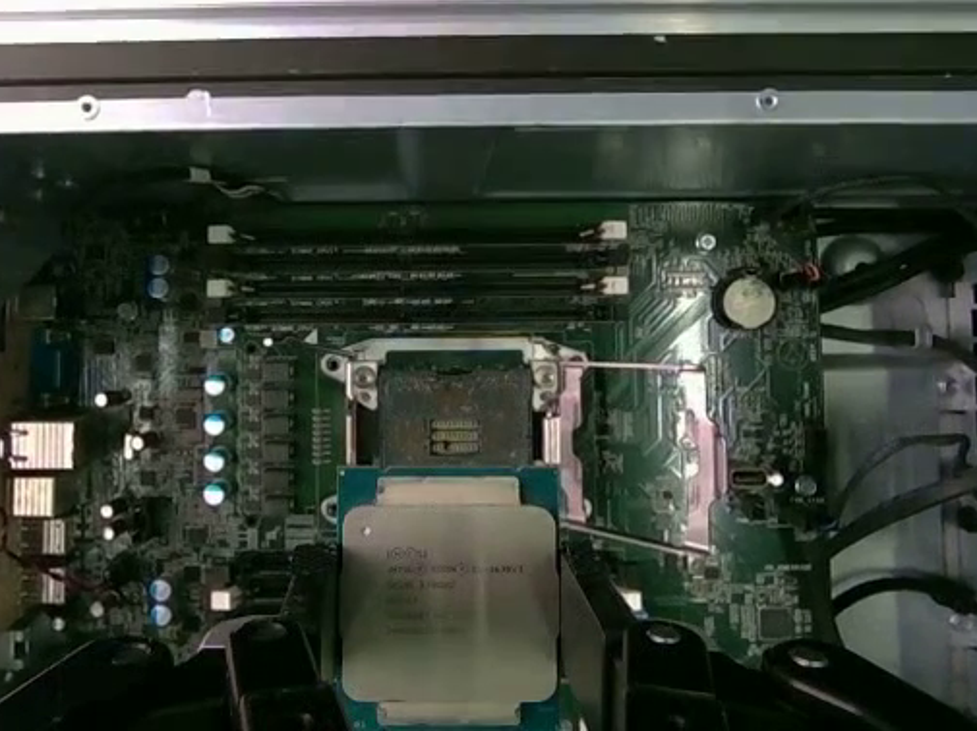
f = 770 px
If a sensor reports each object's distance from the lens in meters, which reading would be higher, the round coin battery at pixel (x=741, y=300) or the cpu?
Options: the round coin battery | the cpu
the round coin battery
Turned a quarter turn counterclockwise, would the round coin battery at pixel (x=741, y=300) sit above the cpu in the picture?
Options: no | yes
yes
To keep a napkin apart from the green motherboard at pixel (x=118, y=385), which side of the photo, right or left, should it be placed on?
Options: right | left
right
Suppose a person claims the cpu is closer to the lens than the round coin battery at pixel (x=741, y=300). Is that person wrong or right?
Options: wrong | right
right
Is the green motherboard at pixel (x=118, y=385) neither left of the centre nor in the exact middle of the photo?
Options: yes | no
no
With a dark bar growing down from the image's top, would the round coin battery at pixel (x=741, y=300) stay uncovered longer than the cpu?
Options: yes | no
no
